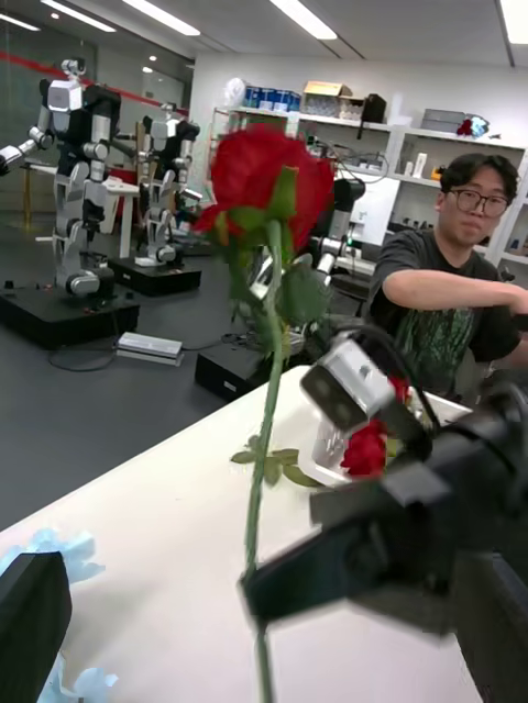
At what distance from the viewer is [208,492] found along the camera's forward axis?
621mm

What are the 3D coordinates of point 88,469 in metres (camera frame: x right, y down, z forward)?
(-0.682, 0.466, 1.693)

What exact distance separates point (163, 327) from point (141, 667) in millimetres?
2845

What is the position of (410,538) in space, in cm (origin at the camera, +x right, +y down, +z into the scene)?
(6.4, 8.0, 18.3)

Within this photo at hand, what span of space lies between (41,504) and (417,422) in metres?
1.596

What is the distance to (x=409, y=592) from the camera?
0.185 m

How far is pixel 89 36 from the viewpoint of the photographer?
5269 mm

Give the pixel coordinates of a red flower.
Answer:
(270, 188)

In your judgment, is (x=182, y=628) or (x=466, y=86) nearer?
(x=182, y=628)

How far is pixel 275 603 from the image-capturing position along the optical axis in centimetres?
19.2

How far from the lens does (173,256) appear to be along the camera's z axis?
4146mm

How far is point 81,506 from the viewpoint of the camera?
0.552m

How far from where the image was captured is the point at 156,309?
136.76 inches

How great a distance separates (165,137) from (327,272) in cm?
233.1

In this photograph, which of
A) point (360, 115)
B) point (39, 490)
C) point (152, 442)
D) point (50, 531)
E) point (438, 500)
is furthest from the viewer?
point (360, 115)

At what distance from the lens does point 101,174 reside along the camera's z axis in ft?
8.156

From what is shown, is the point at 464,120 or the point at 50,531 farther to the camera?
the point at 464,120

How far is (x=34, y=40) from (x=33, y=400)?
5032 millimetres
